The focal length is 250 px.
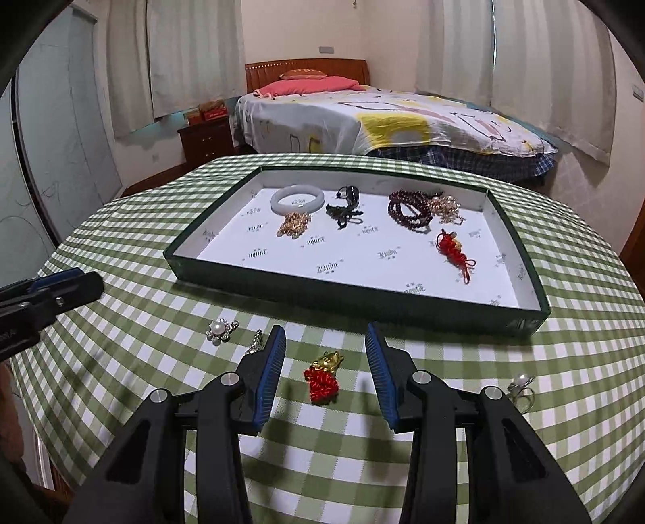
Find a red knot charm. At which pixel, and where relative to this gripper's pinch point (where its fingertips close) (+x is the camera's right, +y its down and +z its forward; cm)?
(454, 250), offset (12.1, -5.5, 8.4)

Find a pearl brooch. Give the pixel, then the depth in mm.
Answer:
(221, 329), 169 mm

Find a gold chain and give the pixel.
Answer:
[293, 226]

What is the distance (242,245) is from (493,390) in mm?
247

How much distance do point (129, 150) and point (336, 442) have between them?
2.789 m

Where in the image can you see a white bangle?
[297, 200]

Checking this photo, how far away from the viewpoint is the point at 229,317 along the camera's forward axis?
184mm

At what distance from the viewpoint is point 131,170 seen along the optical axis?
70.03 inches

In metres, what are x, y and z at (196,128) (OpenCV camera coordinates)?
(-1.090, -1.190, 1.625)

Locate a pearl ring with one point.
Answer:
(522, 385)

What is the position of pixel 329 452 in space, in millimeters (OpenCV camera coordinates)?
(2, 102, 110)

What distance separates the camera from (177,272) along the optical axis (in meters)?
0.206

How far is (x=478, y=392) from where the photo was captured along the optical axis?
126 millimetres

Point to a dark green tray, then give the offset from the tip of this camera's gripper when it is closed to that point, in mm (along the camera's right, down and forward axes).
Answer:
(282,284), offset (-32, -26, 43)

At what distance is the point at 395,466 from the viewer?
100 millimetres

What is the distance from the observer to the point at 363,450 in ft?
0.362

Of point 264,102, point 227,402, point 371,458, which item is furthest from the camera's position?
point 264,102

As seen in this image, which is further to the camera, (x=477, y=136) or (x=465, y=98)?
(x=465, y=98)

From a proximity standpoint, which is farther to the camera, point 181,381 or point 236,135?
point 236,135

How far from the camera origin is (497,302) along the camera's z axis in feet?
0.579

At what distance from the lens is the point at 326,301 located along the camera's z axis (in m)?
0.174

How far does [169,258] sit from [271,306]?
0.106 m

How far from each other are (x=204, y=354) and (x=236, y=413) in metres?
0.114
